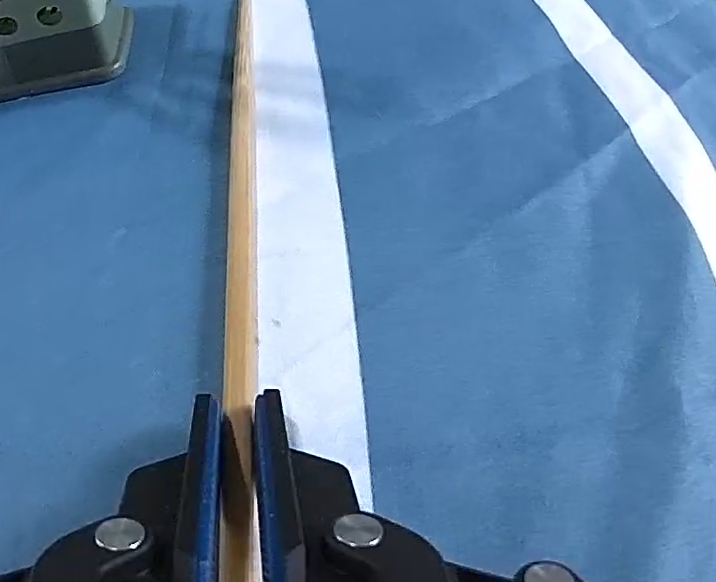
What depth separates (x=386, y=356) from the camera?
0.464 feet

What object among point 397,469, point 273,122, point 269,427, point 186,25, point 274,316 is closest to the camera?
point 269,427

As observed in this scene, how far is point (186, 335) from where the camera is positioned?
5.63 inches

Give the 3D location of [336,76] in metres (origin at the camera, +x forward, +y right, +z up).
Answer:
(0.207, -0.006, 0.075)

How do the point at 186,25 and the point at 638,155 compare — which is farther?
the point at 186,25

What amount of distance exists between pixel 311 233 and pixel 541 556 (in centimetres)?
9.9

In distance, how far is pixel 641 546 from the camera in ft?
0.374

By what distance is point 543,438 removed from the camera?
0.130 m

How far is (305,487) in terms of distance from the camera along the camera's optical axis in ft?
0.292

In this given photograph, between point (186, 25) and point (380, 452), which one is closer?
point (380, 452)

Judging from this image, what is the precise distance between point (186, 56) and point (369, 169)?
0.306 ft

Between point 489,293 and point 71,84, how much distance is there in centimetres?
16.7

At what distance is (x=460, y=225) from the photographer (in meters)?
0.166

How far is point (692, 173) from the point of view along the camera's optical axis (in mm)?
183

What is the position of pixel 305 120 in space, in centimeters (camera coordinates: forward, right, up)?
(19.2, -1.6, 5.4)

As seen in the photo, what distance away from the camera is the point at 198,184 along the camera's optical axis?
17.3cm

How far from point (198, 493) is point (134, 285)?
0.083 metres

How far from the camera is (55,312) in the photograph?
0.476 feet

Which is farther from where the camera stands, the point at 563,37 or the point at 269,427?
the point at 563,37

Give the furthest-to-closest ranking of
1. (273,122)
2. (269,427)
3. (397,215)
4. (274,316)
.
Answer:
(273,122)
(397,215)
(274,316)
(269,427)

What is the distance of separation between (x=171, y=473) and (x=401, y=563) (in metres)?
0.041

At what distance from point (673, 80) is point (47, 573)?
0.839 feet

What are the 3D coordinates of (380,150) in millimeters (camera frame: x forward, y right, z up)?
(184, 7, 42)
